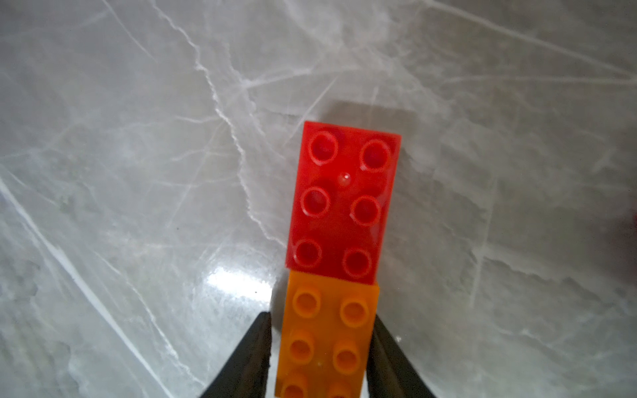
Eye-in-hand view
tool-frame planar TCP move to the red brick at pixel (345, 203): right: 0.9 cm / up: 5.4 cm
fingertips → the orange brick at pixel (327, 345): 1.7 cm
